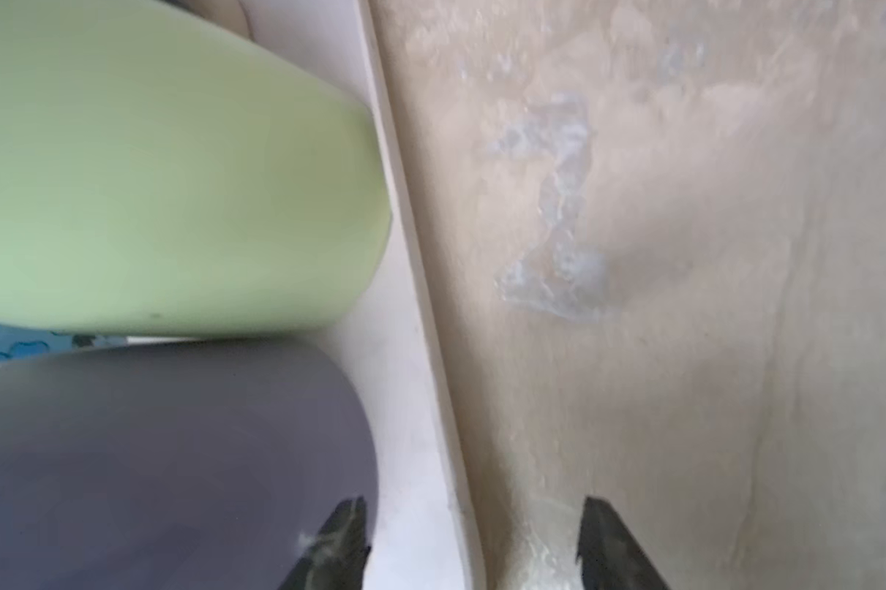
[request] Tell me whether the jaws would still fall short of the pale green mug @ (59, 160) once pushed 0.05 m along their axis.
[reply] No
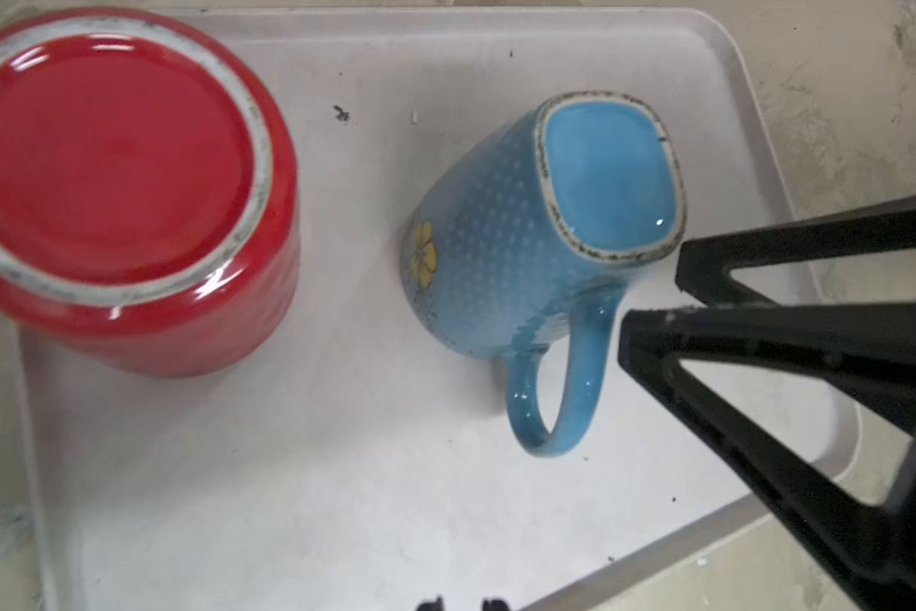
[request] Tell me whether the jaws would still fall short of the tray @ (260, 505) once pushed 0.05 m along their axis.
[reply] Yes
